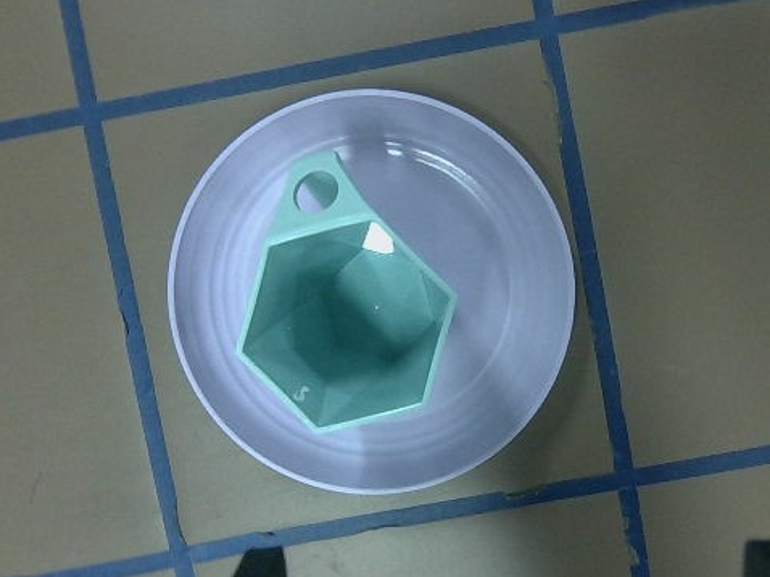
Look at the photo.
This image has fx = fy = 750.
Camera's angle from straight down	7°
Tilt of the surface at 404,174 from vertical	83°
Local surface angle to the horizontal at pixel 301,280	84°
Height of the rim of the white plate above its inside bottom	0.8 inches
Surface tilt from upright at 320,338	8°
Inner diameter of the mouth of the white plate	7.6 inches
